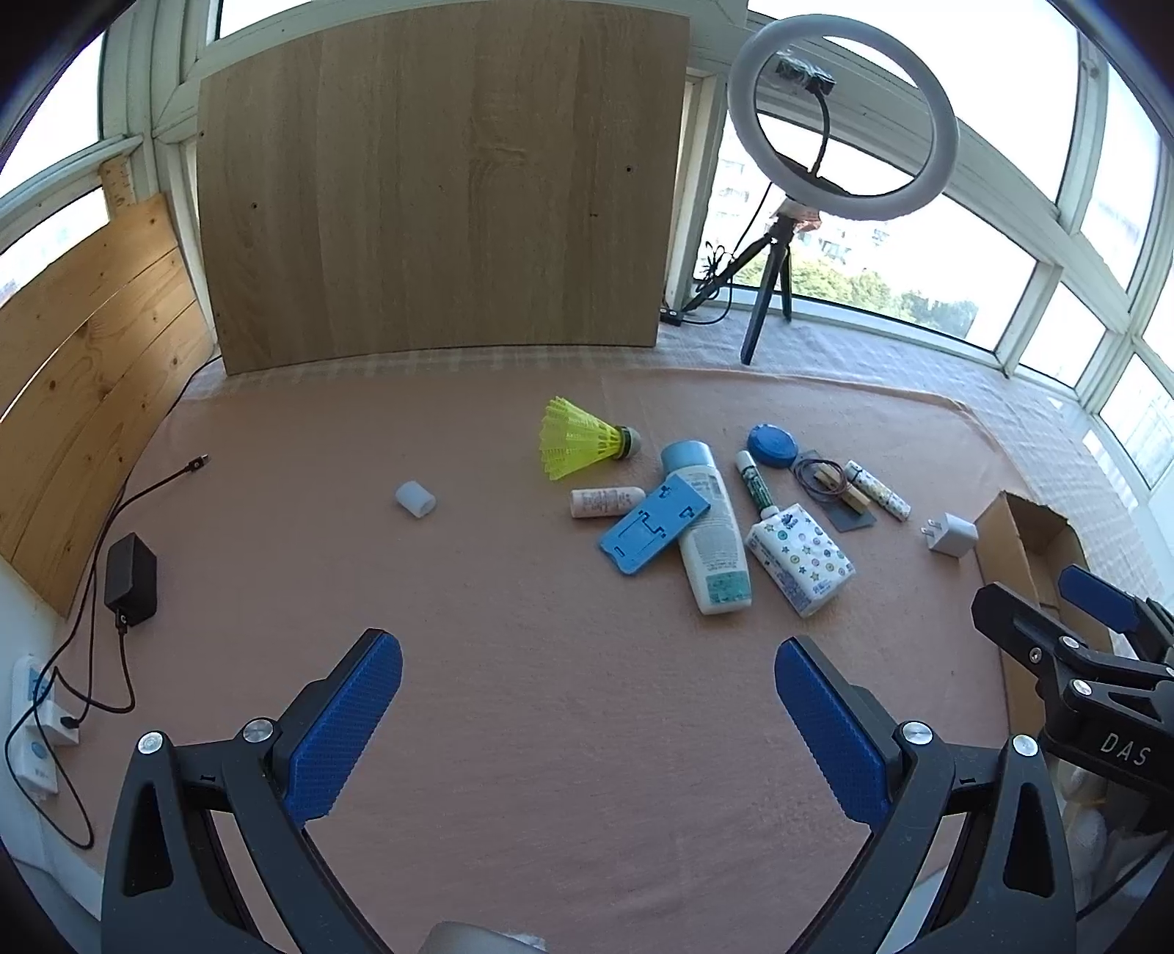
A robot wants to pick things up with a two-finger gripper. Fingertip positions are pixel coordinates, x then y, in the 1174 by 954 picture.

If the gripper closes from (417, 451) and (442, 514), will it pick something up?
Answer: No

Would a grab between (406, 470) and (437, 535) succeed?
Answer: Yes

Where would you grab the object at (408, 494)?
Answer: [[395, 518], [434, 486]]

